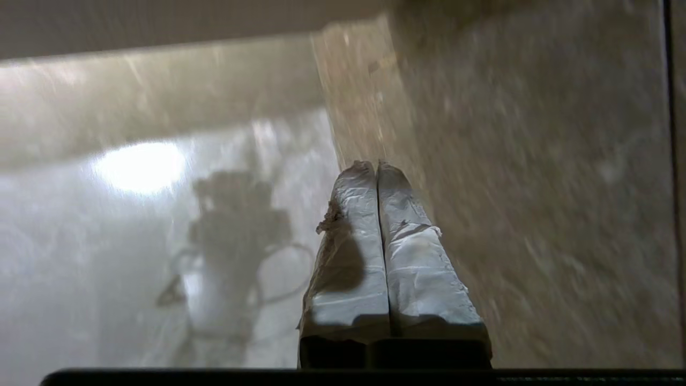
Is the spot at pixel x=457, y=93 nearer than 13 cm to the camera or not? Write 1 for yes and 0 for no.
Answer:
0
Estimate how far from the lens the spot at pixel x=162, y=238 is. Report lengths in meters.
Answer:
0.456 m
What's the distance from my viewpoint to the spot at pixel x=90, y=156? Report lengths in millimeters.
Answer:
417 mm
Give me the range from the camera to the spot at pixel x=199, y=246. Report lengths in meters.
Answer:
0.477 m
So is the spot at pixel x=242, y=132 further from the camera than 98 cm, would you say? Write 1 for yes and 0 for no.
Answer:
0
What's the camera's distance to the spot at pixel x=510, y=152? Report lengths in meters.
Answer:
0.270 m
